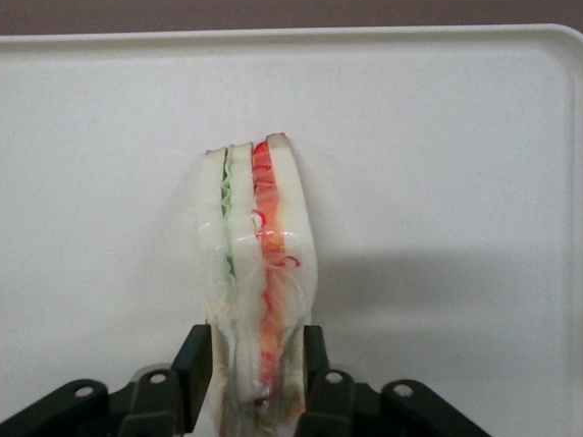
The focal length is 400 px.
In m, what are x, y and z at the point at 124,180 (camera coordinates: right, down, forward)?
(-0.094, -0.021, 0.222)

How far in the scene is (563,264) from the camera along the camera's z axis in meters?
0.233

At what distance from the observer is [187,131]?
0.728 ft

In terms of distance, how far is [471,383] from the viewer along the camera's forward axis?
235mm

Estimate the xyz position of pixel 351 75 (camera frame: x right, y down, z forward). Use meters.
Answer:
(0.034, -0.081, 0.224)

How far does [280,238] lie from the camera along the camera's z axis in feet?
0.535

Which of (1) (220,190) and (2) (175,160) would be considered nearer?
(1) (220,190)

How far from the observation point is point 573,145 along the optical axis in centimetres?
23.0

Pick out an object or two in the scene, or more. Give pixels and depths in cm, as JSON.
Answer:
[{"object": "tray", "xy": [448, 172], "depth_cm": 22.8}, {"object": "sandwich", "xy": [256, 244], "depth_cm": 16.2}]

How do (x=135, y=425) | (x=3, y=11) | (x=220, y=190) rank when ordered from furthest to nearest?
(x=3, y=11), (x=220, y=190), (x=135, y=425)

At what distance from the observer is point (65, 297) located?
0.736ft

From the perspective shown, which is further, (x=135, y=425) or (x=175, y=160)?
(x=175, y=160)

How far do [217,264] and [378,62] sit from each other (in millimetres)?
147

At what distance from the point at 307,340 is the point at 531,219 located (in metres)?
0.167

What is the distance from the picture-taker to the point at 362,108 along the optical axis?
0.738 ft

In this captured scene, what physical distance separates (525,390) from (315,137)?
0.645 feet

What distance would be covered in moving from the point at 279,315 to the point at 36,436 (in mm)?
86

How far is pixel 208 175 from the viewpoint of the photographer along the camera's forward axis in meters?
0.193
